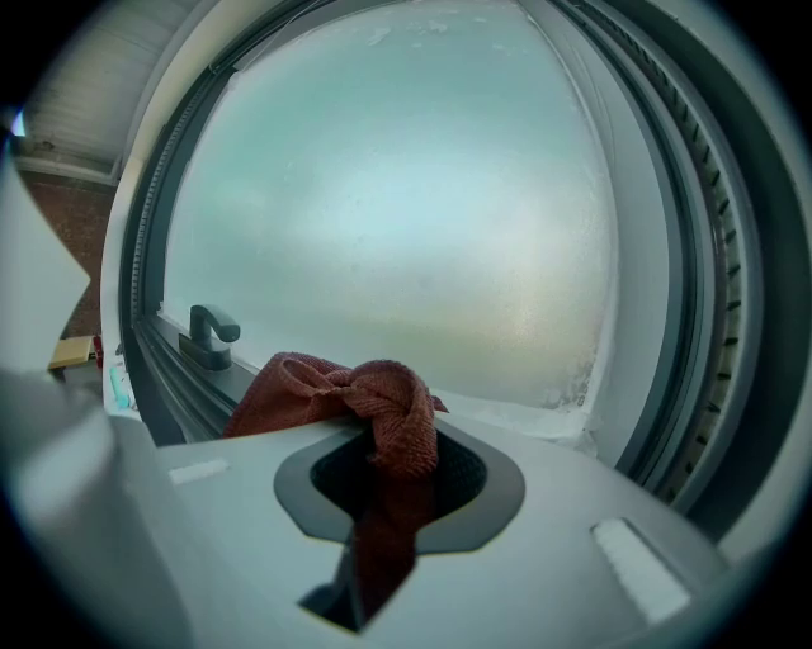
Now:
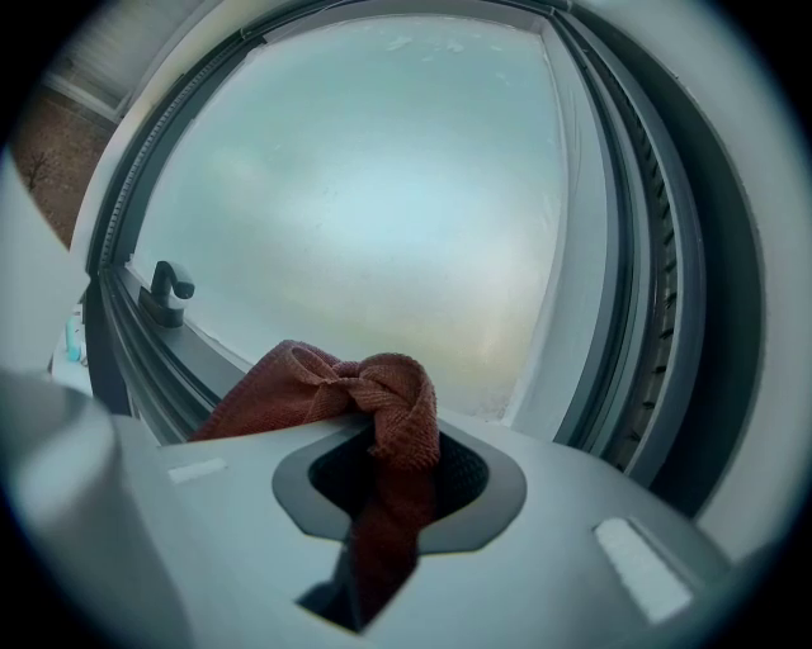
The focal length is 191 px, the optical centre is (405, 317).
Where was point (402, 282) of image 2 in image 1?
[463, 284]
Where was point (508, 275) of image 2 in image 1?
[569, 258]
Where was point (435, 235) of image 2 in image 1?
[487, 227]
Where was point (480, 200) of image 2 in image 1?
[523, 181]
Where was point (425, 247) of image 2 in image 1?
[480, 243]
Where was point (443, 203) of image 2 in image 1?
[486, 190]
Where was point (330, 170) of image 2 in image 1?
[349, 178]
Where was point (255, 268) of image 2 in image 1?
[294, 298]
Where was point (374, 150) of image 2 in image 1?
[393, 146]
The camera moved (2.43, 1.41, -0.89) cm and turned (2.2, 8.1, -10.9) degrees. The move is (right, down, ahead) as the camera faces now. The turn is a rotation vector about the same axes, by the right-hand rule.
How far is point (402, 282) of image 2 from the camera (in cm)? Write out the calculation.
In image 1: (463, 284)
Lens distortion: small
Corrected for the turn = (463, 284) rotated by (-2.2, -8.1, 10.9) degrees = (439, 301)
Shift in x = 439 - 402 = 37 px
Pixels from centre = 439 - 405 = 34 px
Depth = (focal length * move right - pixels from centre * move ahead) / shift = (191 * 2.43 - 34 * (-0.89)) / 37 = (464.13 - (-30.26)) / 37 = 494.39 / 37 = 13.4 cm
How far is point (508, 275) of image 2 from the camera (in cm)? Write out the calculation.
In image 1: (569, 258)
Lens distortion: too large to triangulate
Estimated depth ≈ 12.3 cm
